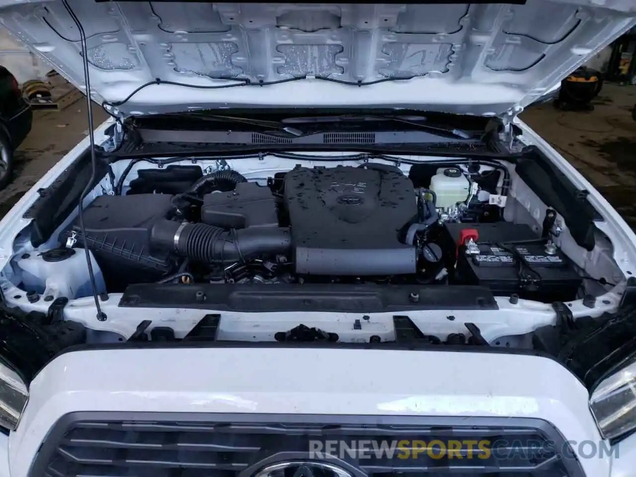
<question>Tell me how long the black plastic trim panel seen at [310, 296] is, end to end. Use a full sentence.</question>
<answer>Based on the photo, the length of the black plastic trim panel seen at [310, 296] is estimated at 0.75 m.</answer>
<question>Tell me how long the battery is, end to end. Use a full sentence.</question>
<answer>Based on the photo, the length of the battery is estimated at 0.28 m.</answer>
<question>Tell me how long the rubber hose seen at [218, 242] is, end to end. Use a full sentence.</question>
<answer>Based on the photo, the length of the rubber hose seen at [218, 242] is estimated at 0.31 m.</answer>
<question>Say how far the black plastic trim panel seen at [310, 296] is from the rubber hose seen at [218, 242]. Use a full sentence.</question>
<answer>A straight line from the black plastic trim panel seen at [310, 296] to the rubber hose seen at [218, 242] would be 0.29 m long.</answer>
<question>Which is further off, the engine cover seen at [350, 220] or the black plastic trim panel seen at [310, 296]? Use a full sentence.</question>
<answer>Seen from the camera, of the engine cover seen at [350, 220] and the black plastic trim panel seen at [310, 296] the further one is the engine cover.</answer>
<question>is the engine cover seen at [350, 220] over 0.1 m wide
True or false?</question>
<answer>True.</answer>
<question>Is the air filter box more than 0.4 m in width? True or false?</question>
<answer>False.</answer>
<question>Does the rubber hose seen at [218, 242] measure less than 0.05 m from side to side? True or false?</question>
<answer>False.</answer>
